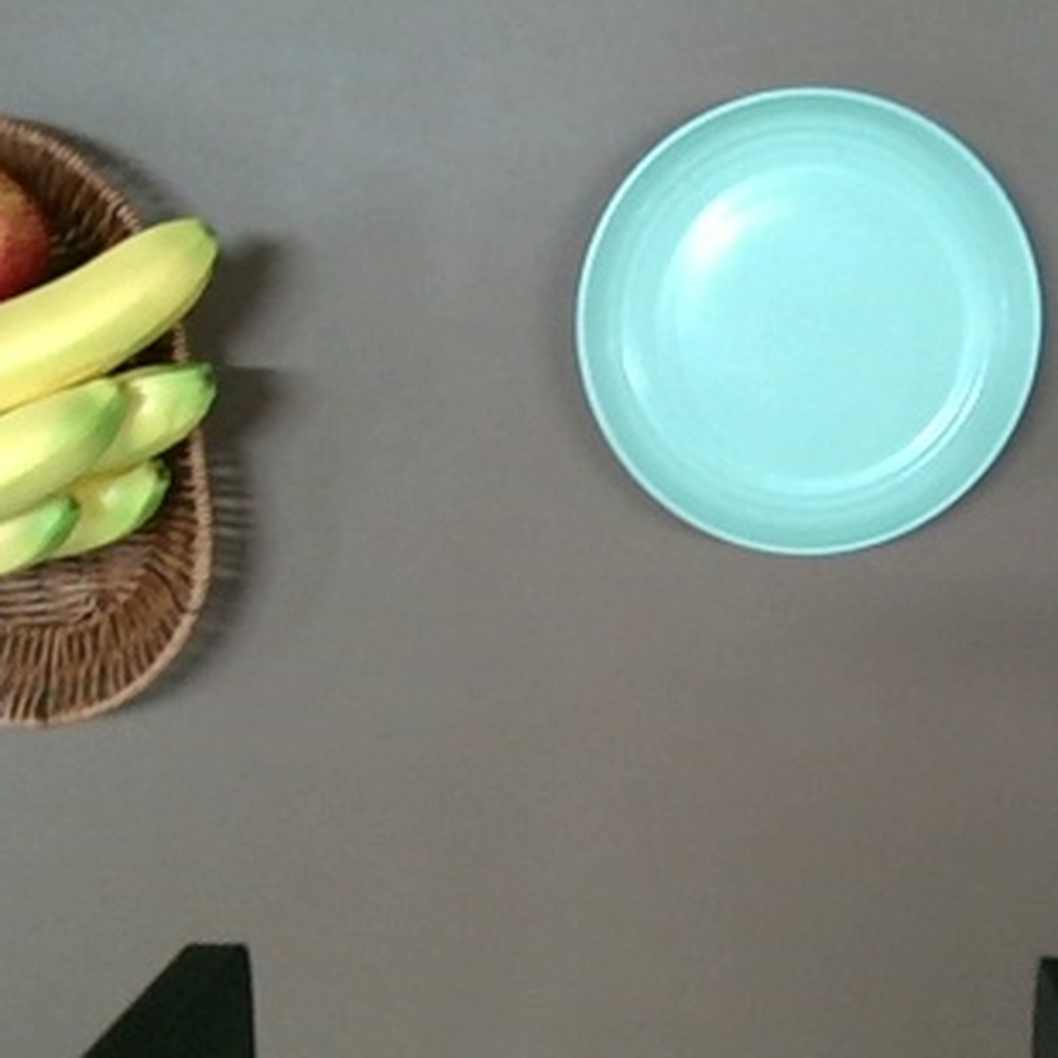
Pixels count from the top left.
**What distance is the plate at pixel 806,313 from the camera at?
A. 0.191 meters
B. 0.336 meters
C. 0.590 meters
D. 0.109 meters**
C.

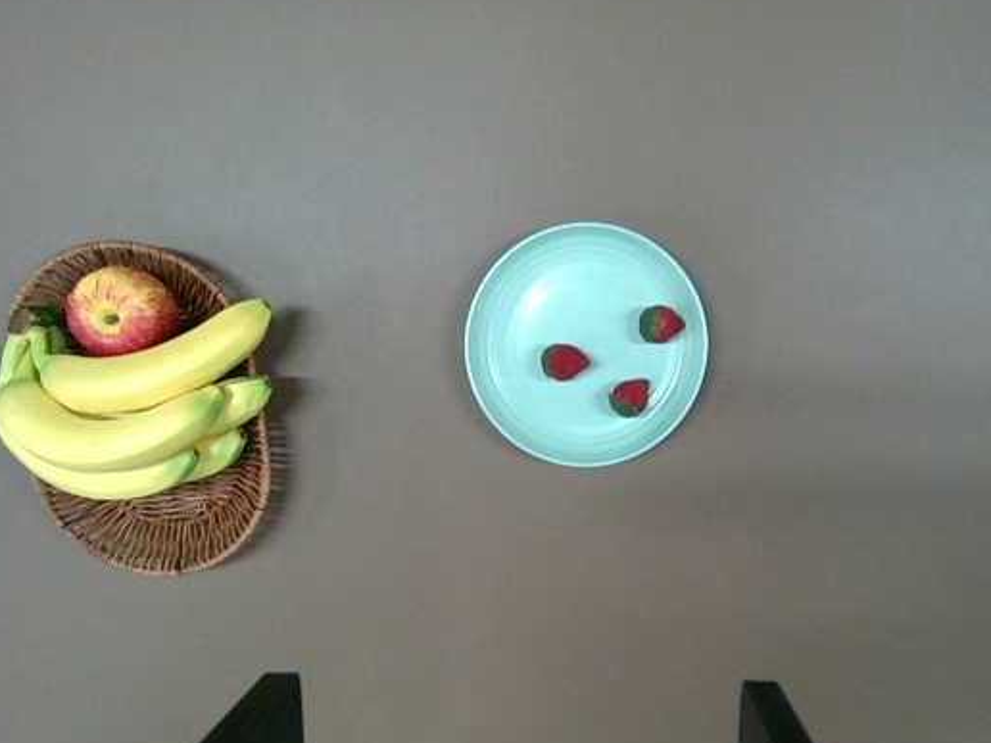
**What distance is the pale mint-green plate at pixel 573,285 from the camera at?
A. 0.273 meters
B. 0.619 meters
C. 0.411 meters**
B.

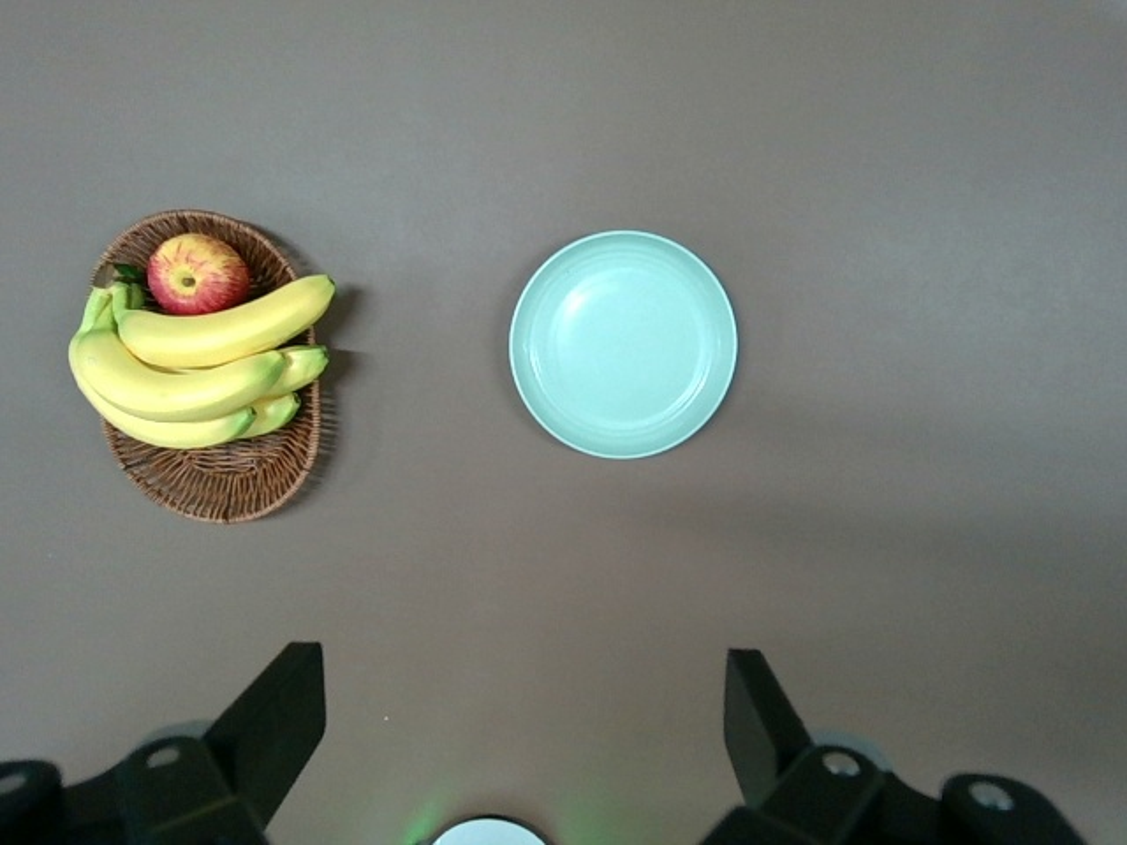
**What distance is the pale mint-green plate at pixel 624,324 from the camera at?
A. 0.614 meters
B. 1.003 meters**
A.

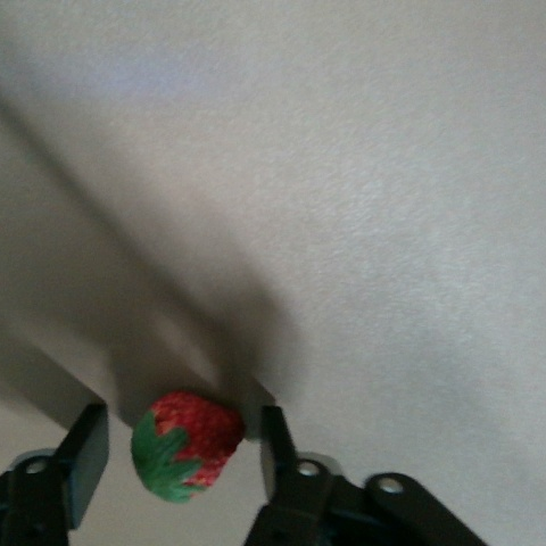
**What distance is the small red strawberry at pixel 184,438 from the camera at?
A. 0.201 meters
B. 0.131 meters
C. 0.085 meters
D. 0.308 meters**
B.

